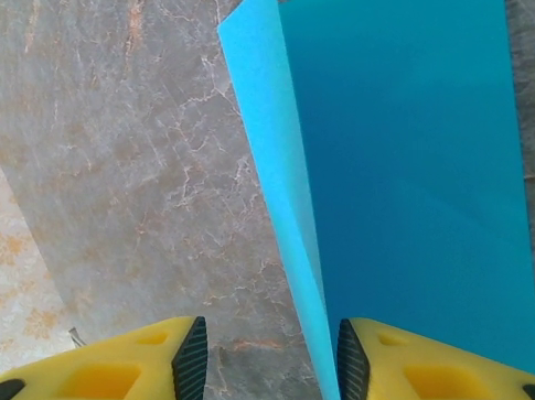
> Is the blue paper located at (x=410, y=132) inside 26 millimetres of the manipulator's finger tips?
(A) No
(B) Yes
A
